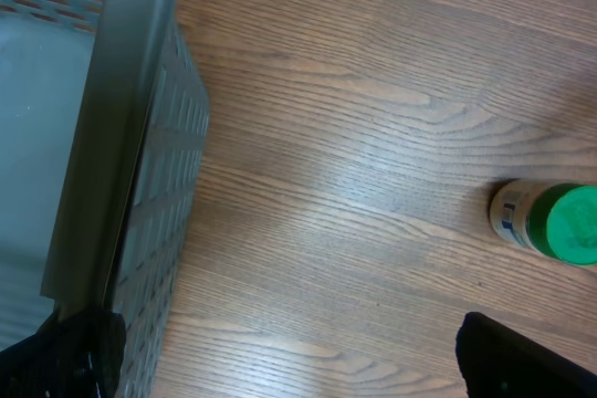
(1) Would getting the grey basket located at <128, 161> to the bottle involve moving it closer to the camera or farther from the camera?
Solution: farther
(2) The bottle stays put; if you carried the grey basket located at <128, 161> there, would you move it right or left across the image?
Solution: right
